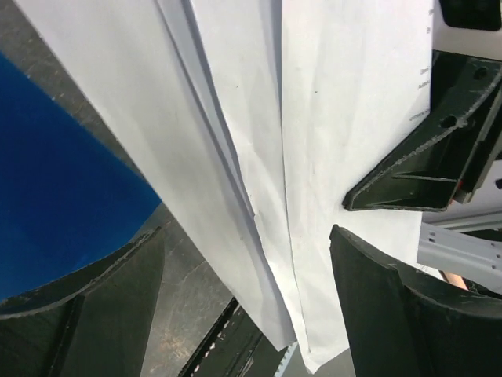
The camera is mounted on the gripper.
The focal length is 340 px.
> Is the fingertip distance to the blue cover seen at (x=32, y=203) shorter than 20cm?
no
